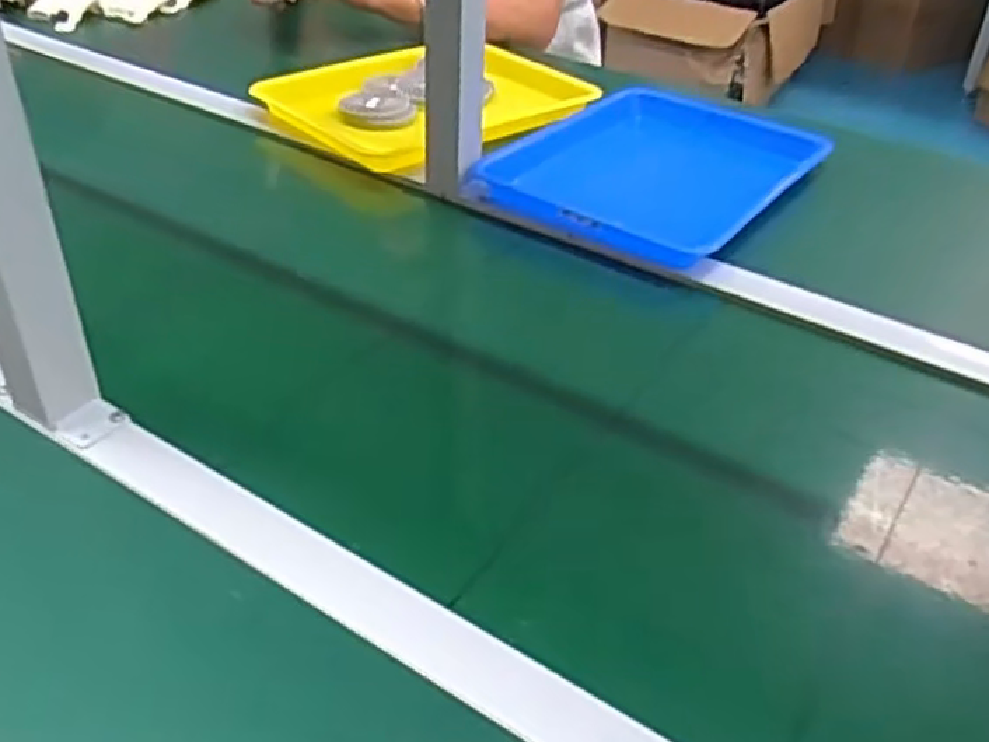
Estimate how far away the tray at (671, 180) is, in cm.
96.5
